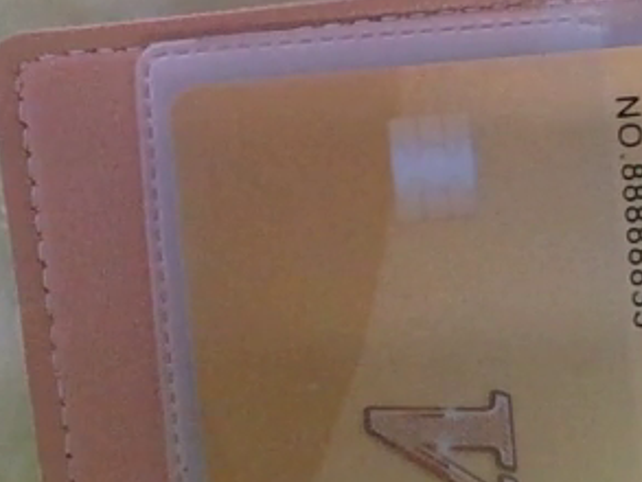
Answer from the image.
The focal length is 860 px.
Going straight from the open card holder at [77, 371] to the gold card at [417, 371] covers 1.5 inches.
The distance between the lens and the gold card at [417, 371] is 3.6 inches.
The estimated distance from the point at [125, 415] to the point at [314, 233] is 1.1 inches.
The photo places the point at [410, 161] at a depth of 3.5 inches.
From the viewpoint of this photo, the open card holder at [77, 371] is 3.8 inches away.
